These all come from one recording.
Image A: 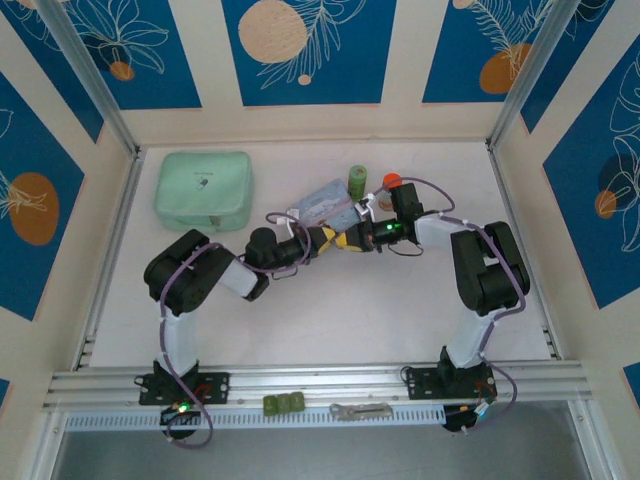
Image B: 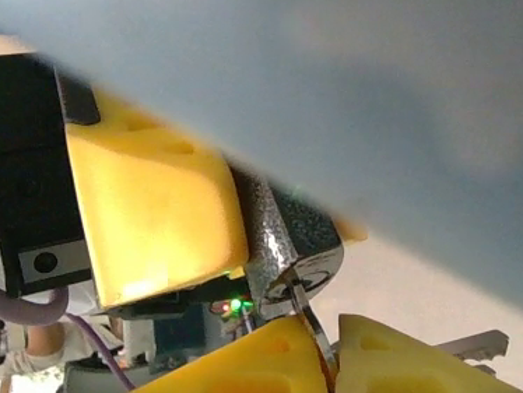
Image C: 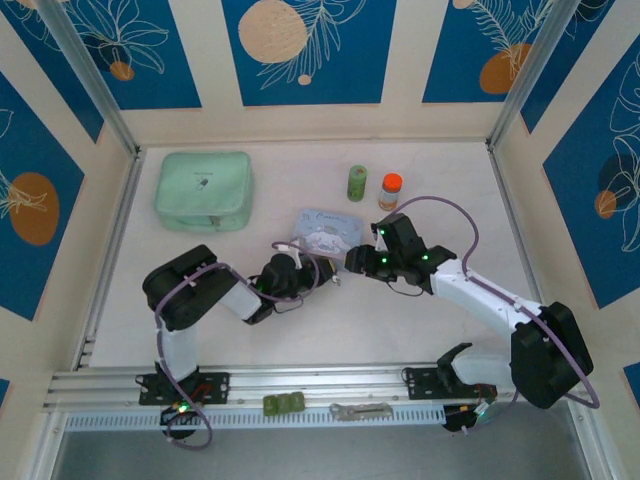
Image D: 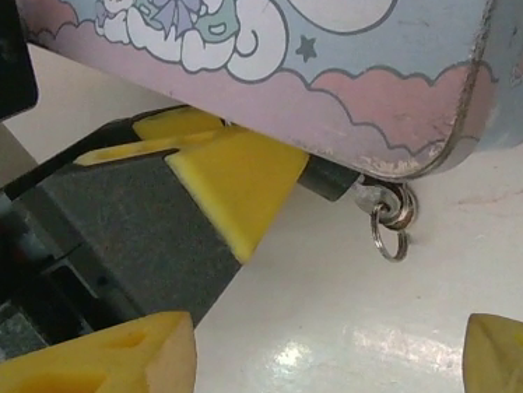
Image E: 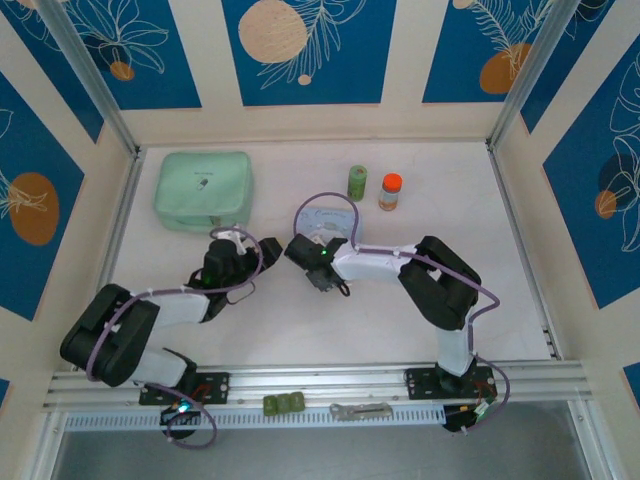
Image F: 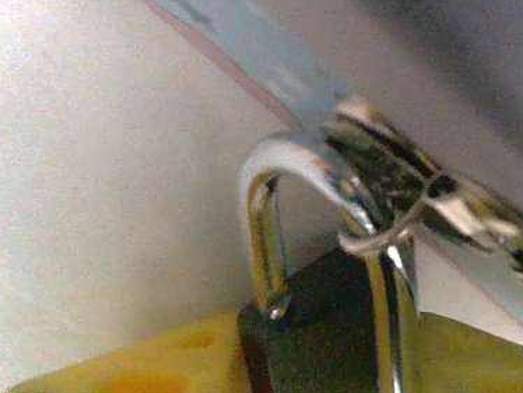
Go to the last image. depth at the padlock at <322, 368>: 8 cm
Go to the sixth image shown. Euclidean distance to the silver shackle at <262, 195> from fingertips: 3 cm
